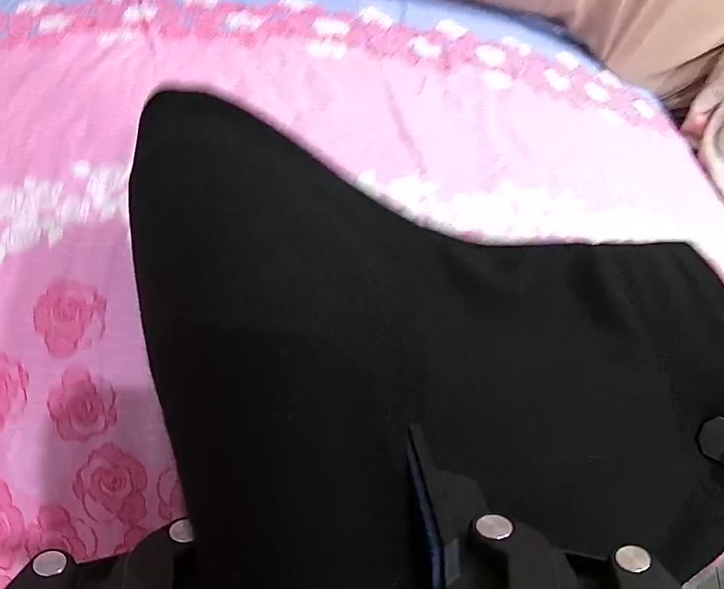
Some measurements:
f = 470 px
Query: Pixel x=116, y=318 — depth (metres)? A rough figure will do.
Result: 0.19 m
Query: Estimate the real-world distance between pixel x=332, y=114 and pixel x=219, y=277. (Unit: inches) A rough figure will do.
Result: 9 in
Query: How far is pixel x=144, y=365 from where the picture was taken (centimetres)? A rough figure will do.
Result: 18 cm
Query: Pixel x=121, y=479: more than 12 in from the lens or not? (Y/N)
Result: N
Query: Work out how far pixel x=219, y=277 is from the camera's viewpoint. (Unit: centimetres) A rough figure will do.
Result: 12 cm
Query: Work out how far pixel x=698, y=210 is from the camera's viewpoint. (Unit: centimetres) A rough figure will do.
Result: 47 cm
